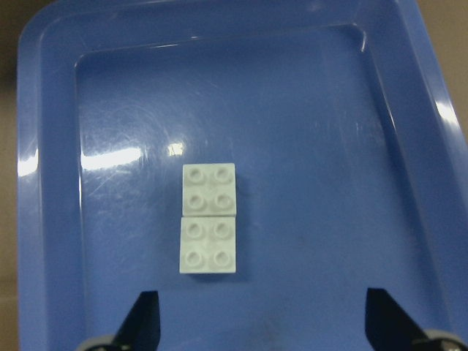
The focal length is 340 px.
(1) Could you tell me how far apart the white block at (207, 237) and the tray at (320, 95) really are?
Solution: Close to 13.0 centimeters.
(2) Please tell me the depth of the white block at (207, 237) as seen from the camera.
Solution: 19.5 centimeters, roughly.
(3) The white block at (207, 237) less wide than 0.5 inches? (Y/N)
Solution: N.
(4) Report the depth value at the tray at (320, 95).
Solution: Depth: 24.3 centimeters.
